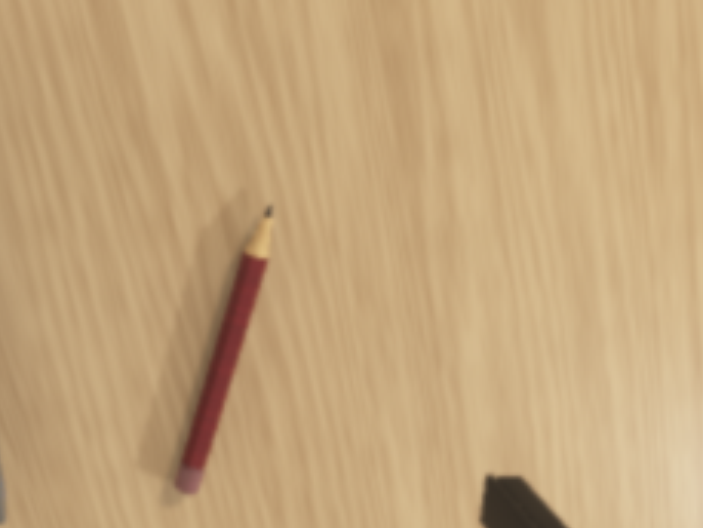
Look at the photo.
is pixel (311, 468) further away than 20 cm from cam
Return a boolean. True
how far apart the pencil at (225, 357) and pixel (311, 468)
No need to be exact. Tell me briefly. roughly 5 cm
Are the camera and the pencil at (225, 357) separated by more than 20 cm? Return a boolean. True
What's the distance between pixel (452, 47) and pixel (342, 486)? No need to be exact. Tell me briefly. Roughly 14 cm in a straight line.
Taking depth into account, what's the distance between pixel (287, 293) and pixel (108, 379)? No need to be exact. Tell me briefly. Estimated: 6 cm.
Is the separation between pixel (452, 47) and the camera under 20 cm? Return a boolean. False
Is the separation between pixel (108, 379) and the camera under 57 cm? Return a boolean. True
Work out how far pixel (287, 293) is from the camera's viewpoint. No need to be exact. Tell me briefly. Close to 29 cm.
